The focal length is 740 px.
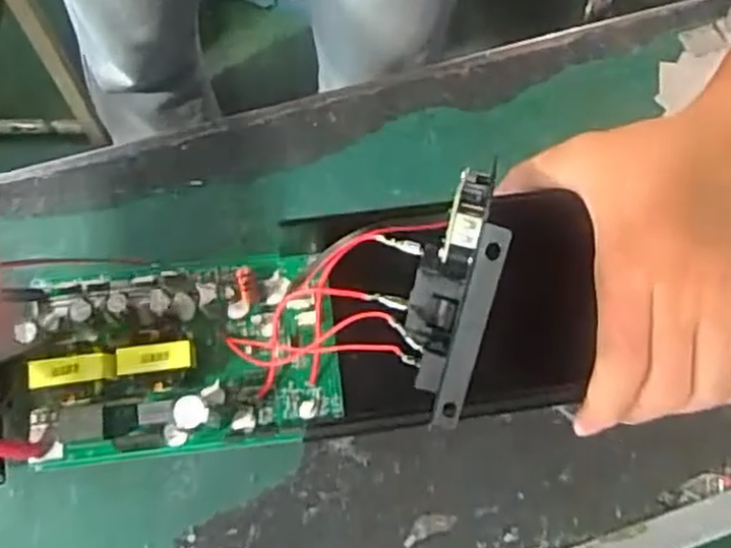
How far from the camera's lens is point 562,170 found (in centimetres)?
36.0

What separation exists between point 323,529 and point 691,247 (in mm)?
215

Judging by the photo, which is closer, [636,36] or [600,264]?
[600,264]

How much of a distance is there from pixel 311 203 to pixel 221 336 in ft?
0.297

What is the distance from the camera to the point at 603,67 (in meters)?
0.463

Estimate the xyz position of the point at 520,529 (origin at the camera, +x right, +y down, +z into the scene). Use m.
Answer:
(0.074, 0.122, 0.383)

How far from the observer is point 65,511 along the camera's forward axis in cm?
36.2

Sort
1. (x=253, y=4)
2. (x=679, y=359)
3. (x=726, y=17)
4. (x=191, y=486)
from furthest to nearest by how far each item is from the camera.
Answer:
(x=253, y=4) > (x=726, y=17) > (x=191, y=486) > (x=679, y=359)

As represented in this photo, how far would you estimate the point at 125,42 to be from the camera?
0.698m

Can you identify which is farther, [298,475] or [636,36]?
[636,36]

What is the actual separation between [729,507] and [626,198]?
173 mm

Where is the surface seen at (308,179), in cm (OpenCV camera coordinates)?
(-3.3, -5.5, 42.3)

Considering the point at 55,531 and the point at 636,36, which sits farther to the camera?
the point at 636,36

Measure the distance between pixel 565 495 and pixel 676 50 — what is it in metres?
0.285

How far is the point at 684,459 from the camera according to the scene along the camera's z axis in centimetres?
40.4

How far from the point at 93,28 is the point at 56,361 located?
1.545ft

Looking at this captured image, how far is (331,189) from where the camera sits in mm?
421

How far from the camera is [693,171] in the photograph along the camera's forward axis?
1.090 feet

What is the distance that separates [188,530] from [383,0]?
1.339 feet

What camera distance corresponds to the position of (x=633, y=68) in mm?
468

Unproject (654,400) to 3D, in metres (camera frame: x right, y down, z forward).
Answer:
(0.122, 0.052, 0.332)

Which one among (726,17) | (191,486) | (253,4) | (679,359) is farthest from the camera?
(253,4)

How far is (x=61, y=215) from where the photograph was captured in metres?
0.406
